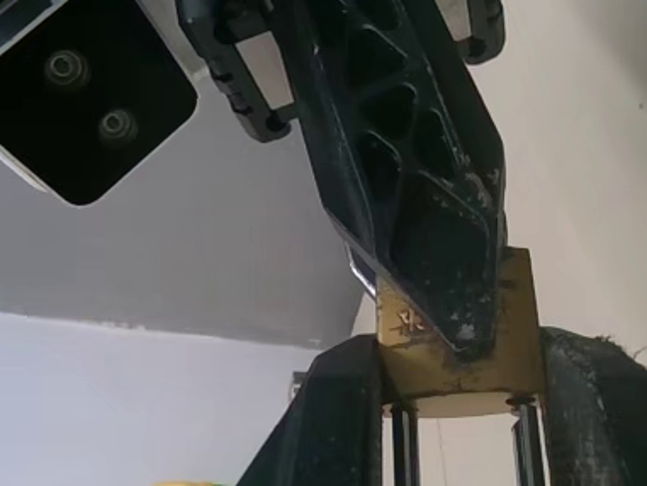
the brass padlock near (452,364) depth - 4 inches
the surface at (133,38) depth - 6 inches
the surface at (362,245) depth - 4 inches
